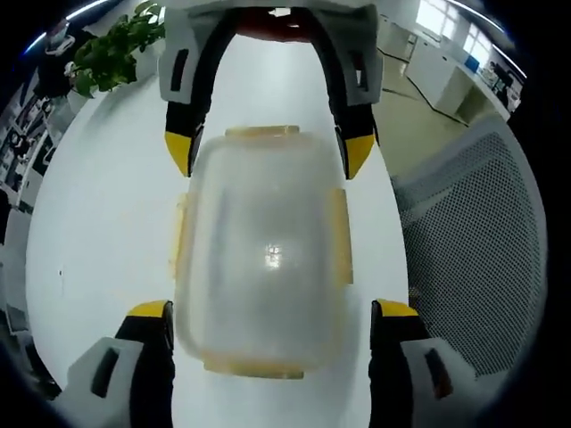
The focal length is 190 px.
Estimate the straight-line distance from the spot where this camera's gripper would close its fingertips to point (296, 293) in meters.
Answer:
0.046

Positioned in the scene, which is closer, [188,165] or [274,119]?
[188,165]

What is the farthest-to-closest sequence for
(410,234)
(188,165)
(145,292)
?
(410,234) > (145,292) > (188,165)

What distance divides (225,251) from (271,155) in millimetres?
125

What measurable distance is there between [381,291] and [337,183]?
129mm

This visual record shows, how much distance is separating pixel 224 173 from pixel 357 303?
0.673 feet

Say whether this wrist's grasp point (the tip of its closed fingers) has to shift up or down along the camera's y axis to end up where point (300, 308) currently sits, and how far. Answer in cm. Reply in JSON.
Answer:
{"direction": "down", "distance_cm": 3.3}

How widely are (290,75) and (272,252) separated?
13.01 inches

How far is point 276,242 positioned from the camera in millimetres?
179

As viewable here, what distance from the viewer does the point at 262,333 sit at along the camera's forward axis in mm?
147

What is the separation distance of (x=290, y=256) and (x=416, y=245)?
163mm

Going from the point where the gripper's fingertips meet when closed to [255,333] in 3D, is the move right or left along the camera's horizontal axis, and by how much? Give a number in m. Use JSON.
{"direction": "left", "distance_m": 0.021}

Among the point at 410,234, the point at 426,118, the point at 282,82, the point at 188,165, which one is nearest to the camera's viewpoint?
the point at 188,165

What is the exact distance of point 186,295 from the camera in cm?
16.5

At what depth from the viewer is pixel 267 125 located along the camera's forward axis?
0.790 feet

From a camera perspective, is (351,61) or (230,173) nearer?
(351,61)

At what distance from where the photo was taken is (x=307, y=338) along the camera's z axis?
0.146 m

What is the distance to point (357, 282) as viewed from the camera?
16.9 cm

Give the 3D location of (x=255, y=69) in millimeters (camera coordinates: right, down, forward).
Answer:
(-53, -304, 306)

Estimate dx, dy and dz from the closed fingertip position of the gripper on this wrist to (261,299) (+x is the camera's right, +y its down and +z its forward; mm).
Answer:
(-15, 25, 34)

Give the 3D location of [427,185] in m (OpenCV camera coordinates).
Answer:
(0.171, -0.034, 0.169)

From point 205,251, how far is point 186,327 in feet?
0.278

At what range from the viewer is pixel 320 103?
10.15 inches

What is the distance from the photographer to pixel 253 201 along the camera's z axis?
7.92 inches

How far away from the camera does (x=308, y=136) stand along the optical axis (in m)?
0.232

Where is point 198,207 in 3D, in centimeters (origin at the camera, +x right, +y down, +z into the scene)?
(-9.3, -0.9, 19.9)
